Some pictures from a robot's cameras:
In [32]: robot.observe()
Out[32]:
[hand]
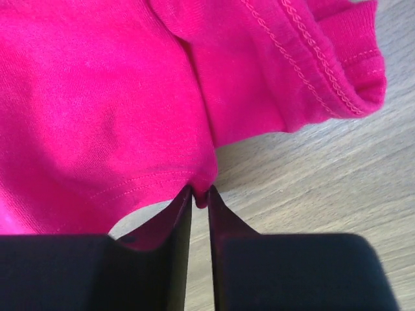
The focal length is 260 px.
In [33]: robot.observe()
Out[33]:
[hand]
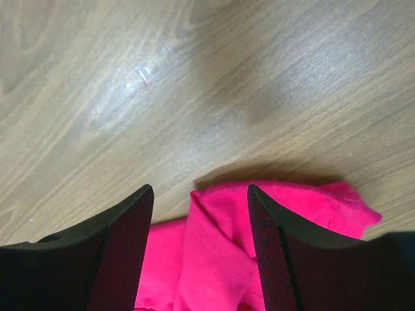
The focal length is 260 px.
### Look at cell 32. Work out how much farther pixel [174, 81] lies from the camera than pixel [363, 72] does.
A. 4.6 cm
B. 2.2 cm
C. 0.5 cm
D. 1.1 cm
B. 2.2 cm

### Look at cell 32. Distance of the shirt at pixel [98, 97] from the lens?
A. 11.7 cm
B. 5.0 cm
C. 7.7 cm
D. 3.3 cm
A. 11.7 cm

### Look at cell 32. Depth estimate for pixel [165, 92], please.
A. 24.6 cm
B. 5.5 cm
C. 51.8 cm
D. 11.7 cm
D. 11.7 cm

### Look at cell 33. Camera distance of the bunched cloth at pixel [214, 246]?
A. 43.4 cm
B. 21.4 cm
B. 21.4 cm

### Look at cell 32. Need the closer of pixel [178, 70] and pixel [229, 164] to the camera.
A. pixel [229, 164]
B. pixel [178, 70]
B. pixel [178, 70]

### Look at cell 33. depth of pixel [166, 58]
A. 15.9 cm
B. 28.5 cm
A. 15.9 cm

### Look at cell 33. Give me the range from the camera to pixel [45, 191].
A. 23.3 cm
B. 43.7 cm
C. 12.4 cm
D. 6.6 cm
A. 23.3 cm

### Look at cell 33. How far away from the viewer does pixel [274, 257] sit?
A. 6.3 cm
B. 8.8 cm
B. 8.8 cm

